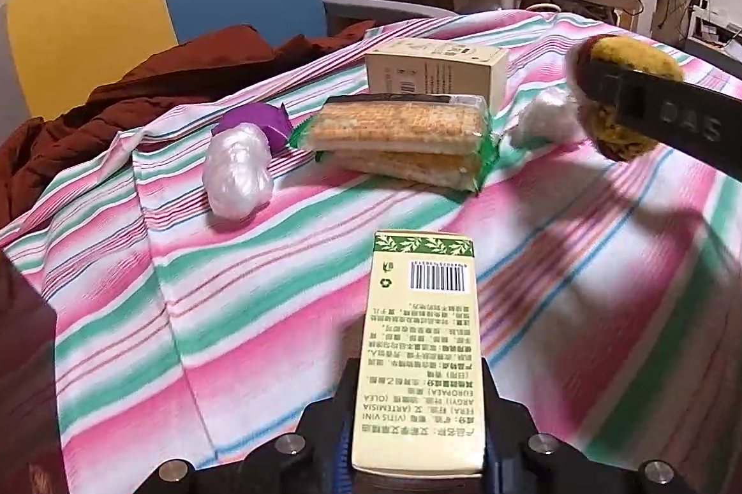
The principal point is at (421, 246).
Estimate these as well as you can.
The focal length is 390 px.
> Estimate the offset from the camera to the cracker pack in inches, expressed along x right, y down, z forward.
(-0.3, -2.6, 7.7)
